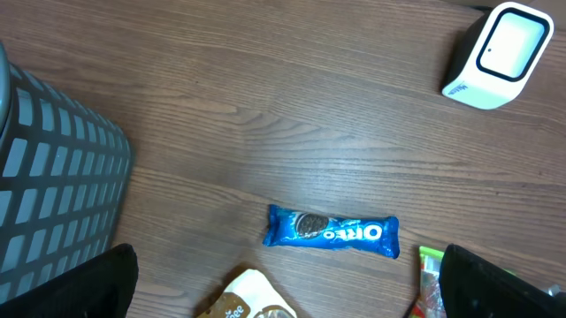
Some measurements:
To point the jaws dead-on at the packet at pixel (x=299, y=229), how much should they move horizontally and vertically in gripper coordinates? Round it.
Right 2 cm, down 19 cm.
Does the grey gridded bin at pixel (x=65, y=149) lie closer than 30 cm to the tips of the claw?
Yes.
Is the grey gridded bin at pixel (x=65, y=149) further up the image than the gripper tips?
Yes.
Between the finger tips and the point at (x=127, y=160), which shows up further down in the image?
The finger tips.
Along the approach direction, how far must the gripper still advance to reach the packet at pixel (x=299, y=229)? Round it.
24 cm.
